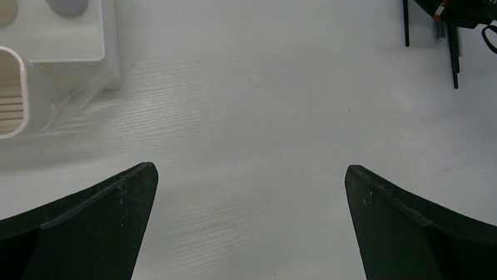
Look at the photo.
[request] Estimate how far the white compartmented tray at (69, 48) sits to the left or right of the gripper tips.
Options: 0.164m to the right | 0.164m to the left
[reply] 0.164m to the left
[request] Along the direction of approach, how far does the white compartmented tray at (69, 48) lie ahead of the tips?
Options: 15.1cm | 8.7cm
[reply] 15.1cm
